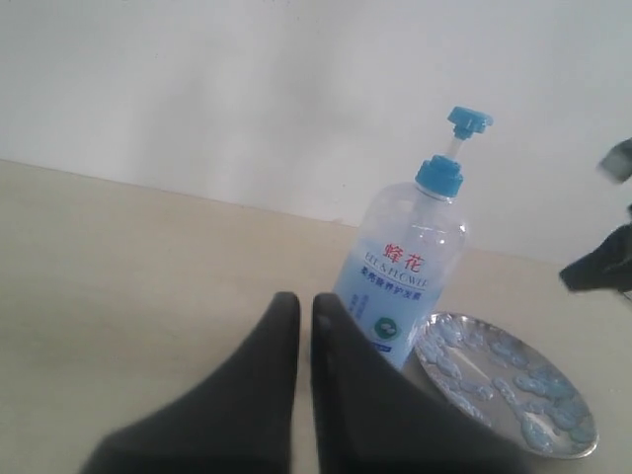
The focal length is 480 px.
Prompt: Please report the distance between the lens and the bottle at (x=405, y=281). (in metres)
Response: 0.370 m.

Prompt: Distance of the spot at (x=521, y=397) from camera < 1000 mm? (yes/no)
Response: Yes.

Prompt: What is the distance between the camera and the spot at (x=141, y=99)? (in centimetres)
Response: 58.5 cm.

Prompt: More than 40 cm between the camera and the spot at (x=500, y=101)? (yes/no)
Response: Yes.

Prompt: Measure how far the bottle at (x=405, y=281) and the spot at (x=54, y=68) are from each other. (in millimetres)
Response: 453 mm.

